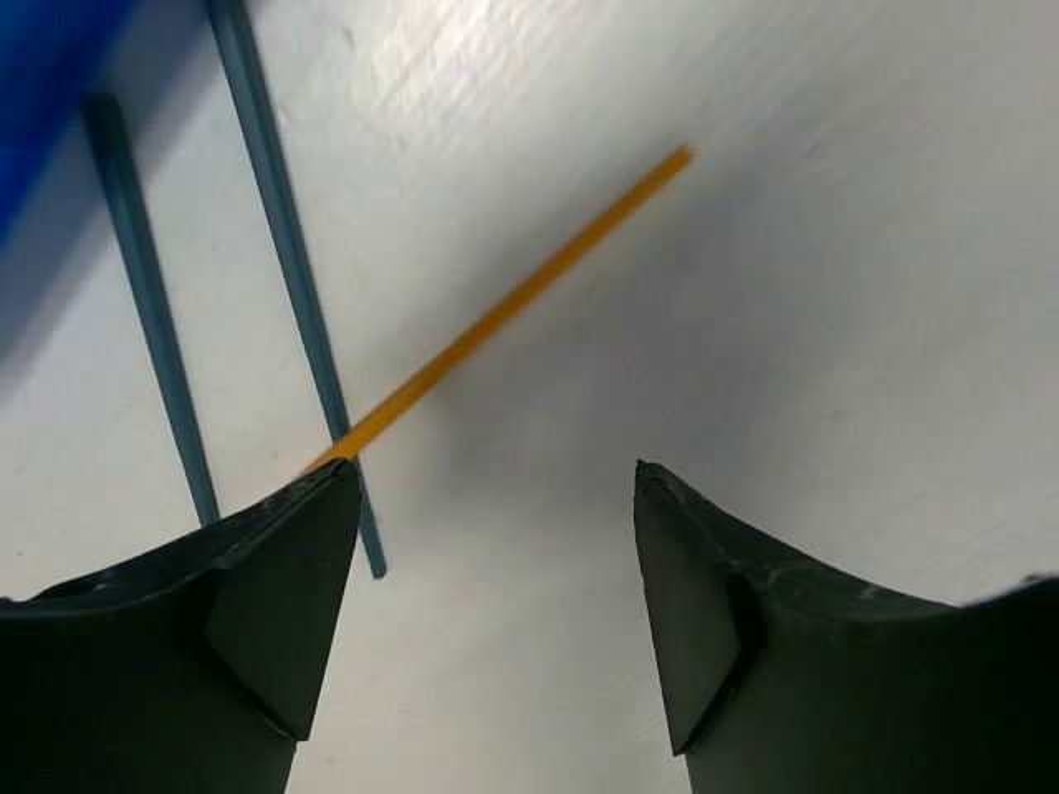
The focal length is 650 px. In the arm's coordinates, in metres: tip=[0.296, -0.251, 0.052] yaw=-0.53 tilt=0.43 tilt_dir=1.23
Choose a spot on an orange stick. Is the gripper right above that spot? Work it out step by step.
Orange stick: at (515, 305)
Where the gripper would land: (513, 393)
Error right in the image: about 0.001 m
Error up in the image: about 0.027 m
Image right, in the arm's axes = (cos(yaw), sin(yaw)) = (cos(-0.53), sin(-0.53)) = (0.863, -0.506)
Image up, in the arm's axes = (-sin(yaw), cos(yaw)) = (0.506, 0.863)
Move = error right * image right + error up * image up = 0.001 * (0.863, -0.506) + 0.027 * (0.506, 0.863) = (0.015, 0.023) m
Target = tip + move = (0.296, -0.251) + (0.015, 0.023) = (0.311, -0.228) m
Length of the move = sqrt(0.015^2 + 0.023^2) = 0.027 m
Lined up (within 0.02 m)? 0.027 >= 0.02, so no
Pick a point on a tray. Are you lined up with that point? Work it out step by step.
Tray: at (33, 68)
Where the gripper would land: (513, 393)
Error right in the image: about -0.102 m
Error up in the image: about 0.085 m
Image right, in the arm's axes = (cos(yaw), sin(yaw)) = (cos(-0.53), sin(-0.53)) = (0.863, -0.506)
Image up, in the arm's axes = (-sin(yaw), cos(yaw)) = (0.506, 0.863)
Move = error right * image right + error up * image up = -0.102 * (0.863, -0.506) + 0.085 * (0.506, 0.863) = (-0.045, 0.125) m
Target = tip + move = (0.296, -0.251) + (-0.045, 0.125) = (0.251, -0.126) m
Length of the move = sqrt((-0.045)^2 + 0.125^2) = 0.133 m
Lined up (within 0.02 m)? 0.133 >= 0.02, so no
